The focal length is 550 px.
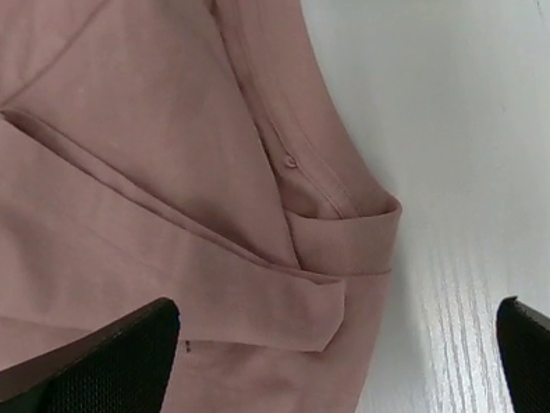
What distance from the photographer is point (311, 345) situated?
0.736ft

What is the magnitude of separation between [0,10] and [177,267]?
0.463ft

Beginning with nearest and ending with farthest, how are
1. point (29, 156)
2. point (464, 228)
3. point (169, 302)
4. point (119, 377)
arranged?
point (119, 377) < point (169, 302) < point (464, 228) < point (29, 156)

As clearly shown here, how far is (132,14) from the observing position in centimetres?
25.8

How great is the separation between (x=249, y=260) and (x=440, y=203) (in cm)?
8.4

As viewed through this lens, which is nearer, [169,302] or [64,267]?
[169,302]

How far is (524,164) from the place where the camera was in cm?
22.3

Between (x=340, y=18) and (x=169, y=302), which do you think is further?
(x=340, y=18)

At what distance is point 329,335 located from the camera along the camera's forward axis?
0.224 m

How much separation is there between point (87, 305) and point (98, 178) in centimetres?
5.5

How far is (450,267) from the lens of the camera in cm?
22.3

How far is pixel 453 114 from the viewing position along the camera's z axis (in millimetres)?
228

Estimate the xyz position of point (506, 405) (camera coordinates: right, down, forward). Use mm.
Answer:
(97, 84, 217)

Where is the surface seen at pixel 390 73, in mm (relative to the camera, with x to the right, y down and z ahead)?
(49, -57, 234)

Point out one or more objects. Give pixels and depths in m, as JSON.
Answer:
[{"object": "ribbed collar", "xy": [309, 118], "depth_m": 0.239}]

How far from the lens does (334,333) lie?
224 mm

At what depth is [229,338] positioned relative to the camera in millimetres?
231

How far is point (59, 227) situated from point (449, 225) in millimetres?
167
